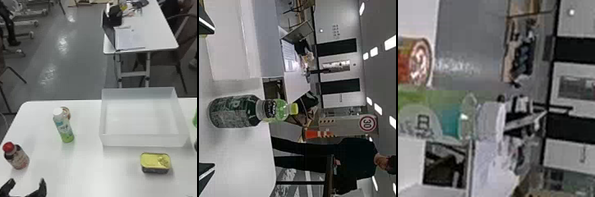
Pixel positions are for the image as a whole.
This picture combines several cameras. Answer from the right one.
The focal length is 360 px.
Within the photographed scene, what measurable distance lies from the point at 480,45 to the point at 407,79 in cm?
354.3

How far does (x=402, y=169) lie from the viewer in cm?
55.7

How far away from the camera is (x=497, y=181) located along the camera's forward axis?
1761 mm

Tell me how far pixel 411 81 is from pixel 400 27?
0.082 m

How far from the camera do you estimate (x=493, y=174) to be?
1660 millimetres

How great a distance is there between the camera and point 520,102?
1964 millimetres

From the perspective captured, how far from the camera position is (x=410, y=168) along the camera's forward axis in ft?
1.920

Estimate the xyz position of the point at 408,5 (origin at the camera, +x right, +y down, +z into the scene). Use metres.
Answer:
(-0.129, -0.136, 0.508)

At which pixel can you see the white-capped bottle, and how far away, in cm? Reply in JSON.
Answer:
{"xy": [418, 115], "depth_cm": 34.2}

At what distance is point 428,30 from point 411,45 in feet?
0.363

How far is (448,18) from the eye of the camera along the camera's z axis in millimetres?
3072

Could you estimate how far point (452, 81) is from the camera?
11.034 feet

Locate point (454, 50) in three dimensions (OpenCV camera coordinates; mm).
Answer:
(-397, -454, 3290)

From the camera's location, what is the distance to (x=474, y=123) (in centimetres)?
34.3
